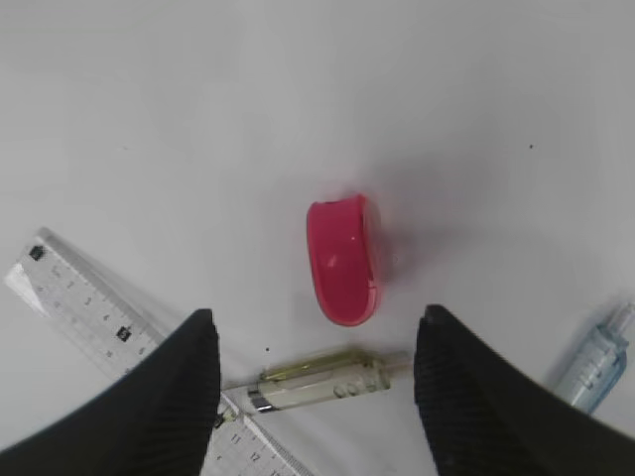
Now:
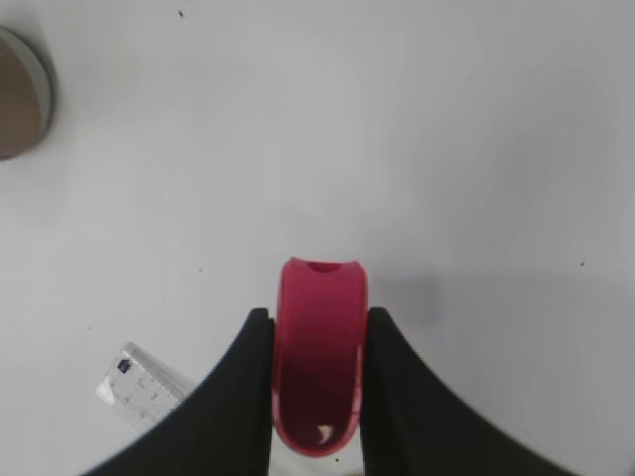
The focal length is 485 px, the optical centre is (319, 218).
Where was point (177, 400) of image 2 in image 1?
[96, 289]
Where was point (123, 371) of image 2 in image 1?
[35, 258]
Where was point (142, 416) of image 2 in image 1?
[56, 305]
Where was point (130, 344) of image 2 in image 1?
[44, 230]
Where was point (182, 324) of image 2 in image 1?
[102, 208]
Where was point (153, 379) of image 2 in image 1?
[69, 267]
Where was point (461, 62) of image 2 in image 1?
out of view
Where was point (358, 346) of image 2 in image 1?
on the gripper
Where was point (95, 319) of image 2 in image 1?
[3, 201]
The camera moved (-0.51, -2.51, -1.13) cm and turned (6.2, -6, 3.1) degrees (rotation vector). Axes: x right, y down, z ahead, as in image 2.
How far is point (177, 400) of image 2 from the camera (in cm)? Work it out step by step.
Same point in image 1: (96, 289)
Lens distortion: small
Corrected for the turn = (96, 289) rotated by (-6.2, 6, -3.1) degrees = (156, 350)
Disparity in y = 350 − 400 = -50 px
Pixels from centre = 350 − 218 = 132 px
Depth = (focal length × move down − pixels from centre × move ahead) ÷ disparity = (485 × (-2.51) − 132 × (-1.13)) ÷ (-50) = (-1217.35 − (-149.16)) ÷ (-50) = -1068.19 ÷ (-50) = 21.4 cm
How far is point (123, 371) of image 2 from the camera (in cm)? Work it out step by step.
Same point in image 1: (35, 258)
Lens distortion: small
Corrected for the turn = (35, 258) rotated by (-6.2, 6, -3.1) degrees = (99, 321)
Disparity in y = 321 − 371 = -50 px
Pixels from centre = 321 − 218 = 103 px
Depth = (focal length × move down − pixels from centre × move ahead) ÷ disparity = (485 × (-2.51) − 103 × (-1.13)) ÷ (-50) = (-1217.35 − (-116.39)) ÷ (-50) = -1100.96 ÷ (-50) = 22.0 cm
